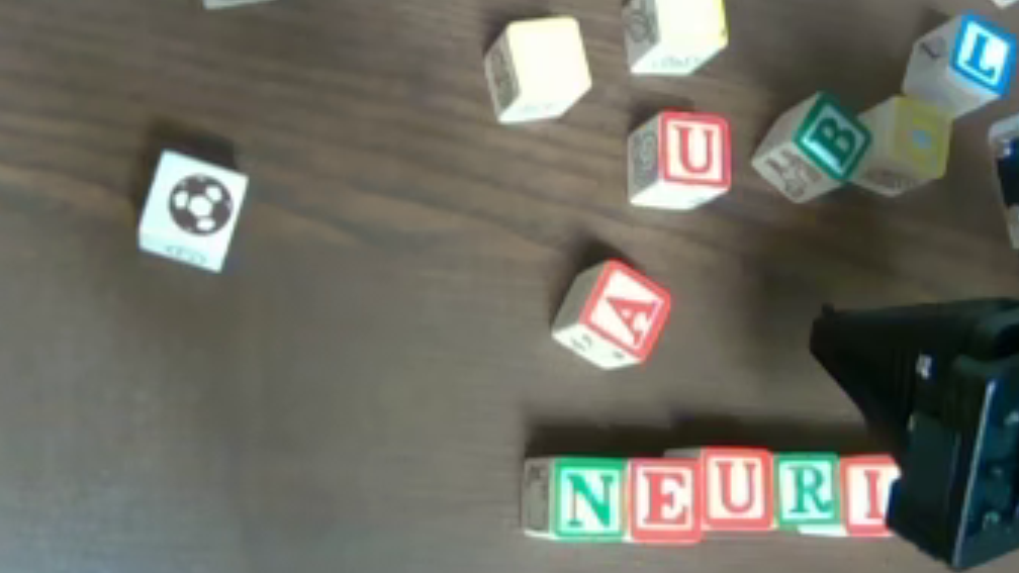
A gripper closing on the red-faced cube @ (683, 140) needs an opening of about 1.5 inches.
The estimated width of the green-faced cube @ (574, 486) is 1.4 inches.
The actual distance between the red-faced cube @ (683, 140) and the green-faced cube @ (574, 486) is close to 5.7 inches.
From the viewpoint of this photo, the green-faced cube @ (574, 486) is 14.1 inches away.
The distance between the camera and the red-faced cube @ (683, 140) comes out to 15.3 inches.
